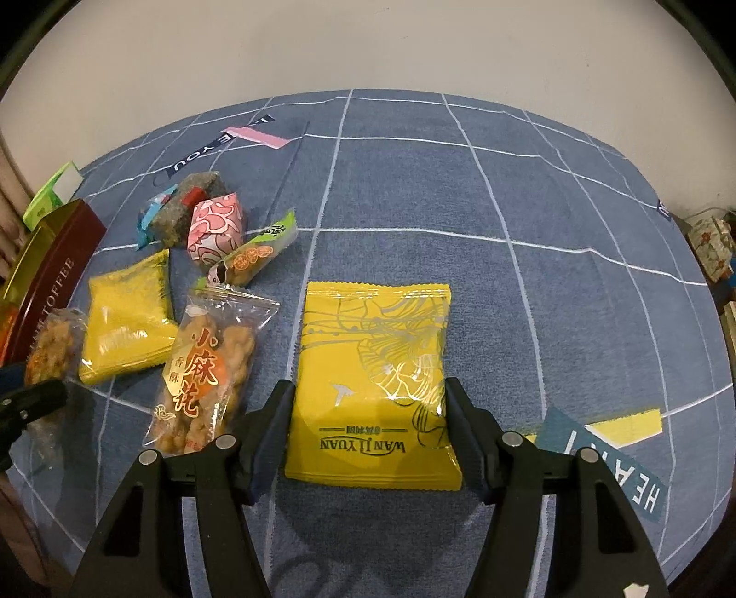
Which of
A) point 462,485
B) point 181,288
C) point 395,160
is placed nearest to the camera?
point 462,485

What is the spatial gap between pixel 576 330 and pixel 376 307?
12.1 centimetres

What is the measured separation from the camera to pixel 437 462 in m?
0.098

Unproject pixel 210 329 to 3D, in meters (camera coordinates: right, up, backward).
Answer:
(-0.074, -0.008, -0.121)

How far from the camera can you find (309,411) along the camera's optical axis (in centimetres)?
10.4

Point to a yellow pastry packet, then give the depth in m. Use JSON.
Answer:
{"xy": [372, 382], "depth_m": 0.108}

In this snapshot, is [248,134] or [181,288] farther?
[248,134]

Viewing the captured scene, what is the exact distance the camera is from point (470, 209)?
0.181 m

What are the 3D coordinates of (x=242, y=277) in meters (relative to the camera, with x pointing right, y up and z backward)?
(-0.066, 0.018, -0.140)

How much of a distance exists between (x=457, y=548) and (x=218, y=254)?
19.3 cm

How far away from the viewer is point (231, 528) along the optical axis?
1.68 inches

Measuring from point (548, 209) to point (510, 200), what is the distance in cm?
3.5

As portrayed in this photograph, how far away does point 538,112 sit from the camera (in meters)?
0.294

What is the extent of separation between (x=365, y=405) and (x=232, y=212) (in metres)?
0.136

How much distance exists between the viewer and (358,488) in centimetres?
10.3

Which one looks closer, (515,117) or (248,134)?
(248,134)

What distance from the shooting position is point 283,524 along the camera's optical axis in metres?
0.094

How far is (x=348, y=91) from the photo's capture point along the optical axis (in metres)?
0.306
